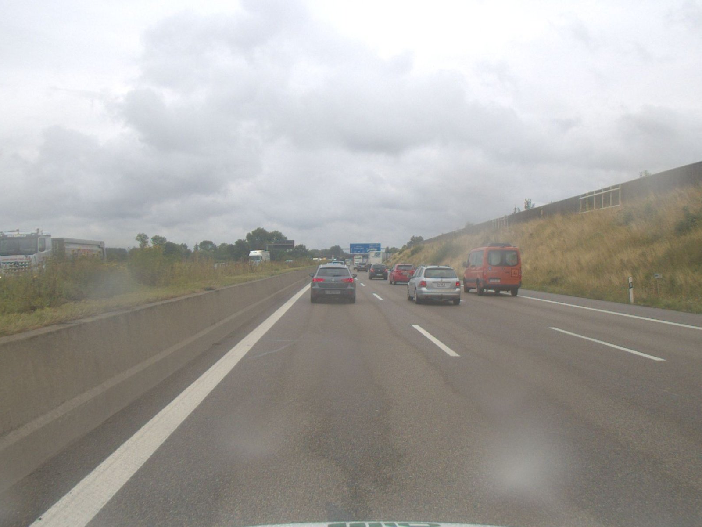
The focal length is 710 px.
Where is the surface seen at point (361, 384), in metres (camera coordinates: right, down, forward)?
(0.14, 1.45, 8.92)

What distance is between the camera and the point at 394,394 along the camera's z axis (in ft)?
27.5

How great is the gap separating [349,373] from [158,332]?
2676mm

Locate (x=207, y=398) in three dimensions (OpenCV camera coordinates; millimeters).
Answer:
(-1627, 1449, 8004)

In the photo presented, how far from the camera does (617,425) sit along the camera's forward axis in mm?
6973

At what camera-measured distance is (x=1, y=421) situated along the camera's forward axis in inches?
187

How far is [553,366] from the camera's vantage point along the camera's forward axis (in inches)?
431

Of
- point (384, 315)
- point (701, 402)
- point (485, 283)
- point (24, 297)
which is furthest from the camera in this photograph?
point (485, 283)

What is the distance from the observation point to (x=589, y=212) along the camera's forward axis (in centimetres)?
6734

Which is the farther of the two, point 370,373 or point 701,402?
point 370,373

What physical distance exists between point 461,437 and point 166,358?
4.47 metres

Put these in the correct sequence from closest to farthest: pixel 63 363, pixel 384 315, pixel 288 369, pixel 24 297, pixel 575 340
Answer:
pixel 63 363 < pixel 24 297 < pixel 288 369 < pixel 575 340 < pixel 384 315

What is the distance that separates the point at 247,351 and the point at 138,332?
4.11 metres

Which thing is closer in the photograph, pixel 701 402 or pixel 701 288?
pixel 701 402

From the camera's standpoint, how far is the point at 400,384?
9.06 metres

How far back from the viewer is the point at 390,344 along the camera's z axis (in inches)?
533

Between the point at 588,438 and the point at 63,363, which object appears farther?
the point at 588,438

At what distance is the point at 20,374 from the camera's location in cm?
509

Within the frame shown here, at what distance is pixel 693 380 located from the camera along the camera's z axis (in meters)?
9.76

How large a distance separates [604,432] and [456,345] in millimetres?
7012

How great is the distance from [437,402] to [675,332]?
11.3 metres

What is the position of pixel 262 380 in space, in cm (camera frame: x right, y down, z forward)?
(-115, 146, 925)

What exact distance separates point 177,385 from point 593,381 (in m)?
5.54
